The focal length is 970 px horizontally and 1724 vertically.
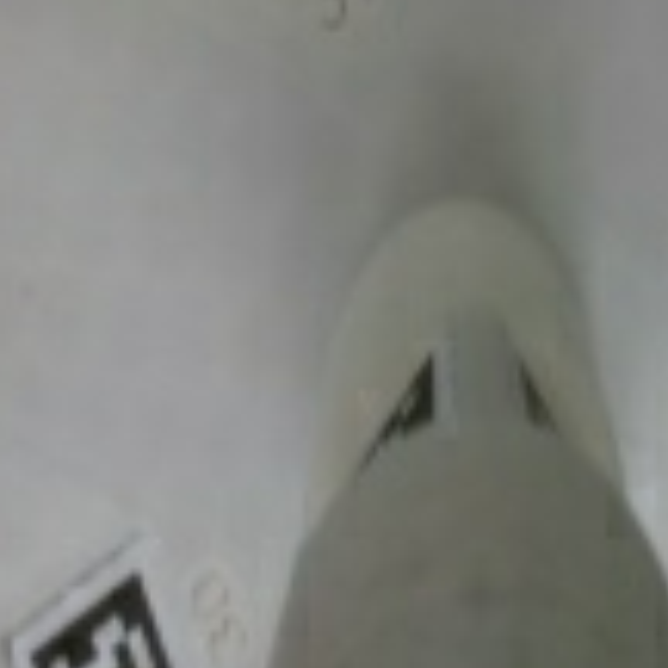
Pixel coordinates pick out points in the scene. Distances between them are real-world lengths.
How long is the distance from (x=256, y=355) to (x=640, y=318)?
2.37 inches

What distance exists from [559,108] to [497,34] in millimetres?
11

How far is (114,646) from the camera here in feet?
0.546

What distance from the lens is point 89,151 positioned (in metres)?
0.152

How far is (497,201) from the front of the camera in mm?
148

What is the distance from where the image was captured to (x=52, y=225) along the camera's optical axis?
0.507 ft

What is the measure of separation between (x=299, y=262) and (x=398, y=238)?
0.016m

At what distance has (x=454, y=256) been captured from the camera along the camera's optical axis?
0.454ft

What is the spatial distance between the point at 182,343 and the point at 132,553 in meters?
0.023

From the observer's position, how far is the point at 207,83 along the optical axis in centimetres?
14.9

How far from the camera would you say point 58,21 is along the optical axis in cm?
14.9

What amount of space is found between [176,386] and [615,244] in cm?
7.0

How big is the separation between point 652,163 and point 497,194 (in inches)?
0.92

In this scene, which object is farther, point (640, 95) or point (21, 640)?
point (21, 640)

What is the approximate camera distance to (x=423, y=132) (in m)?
0.147

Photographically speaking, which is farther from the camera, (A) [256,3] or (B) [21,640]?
(B) [21,640]

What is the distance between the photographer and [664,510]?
15.3cm

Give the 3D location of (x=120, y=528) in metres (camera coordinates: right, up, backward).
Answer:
(-0.035, -0.018, -0.162)

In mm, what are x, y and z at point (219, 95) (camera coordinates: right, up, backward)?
(-17, 20, -149)

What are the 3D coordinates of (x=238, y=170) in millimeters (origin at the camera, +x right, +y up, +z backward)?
(-14, 14, -151)
